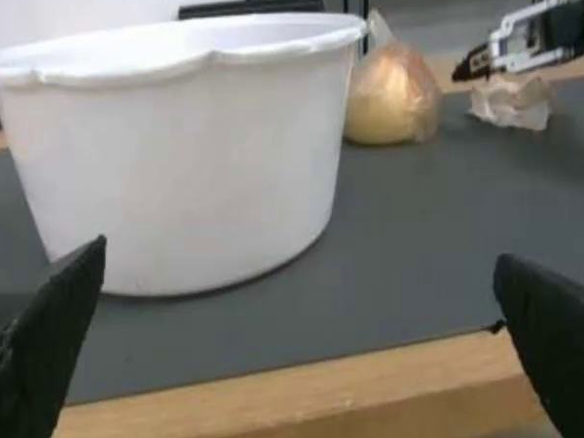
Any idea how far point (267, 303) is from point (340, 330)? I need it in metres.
0.040 metres

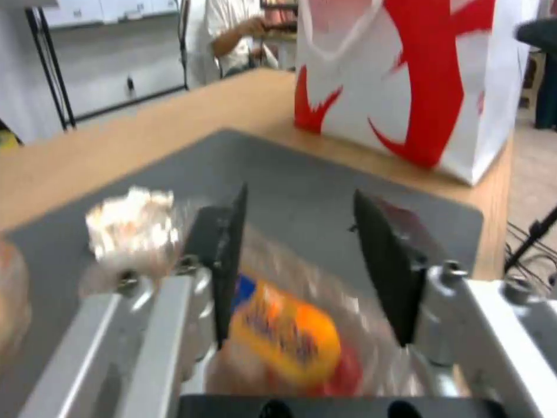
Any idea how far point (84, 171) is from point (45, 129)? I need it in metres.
2.501 metres

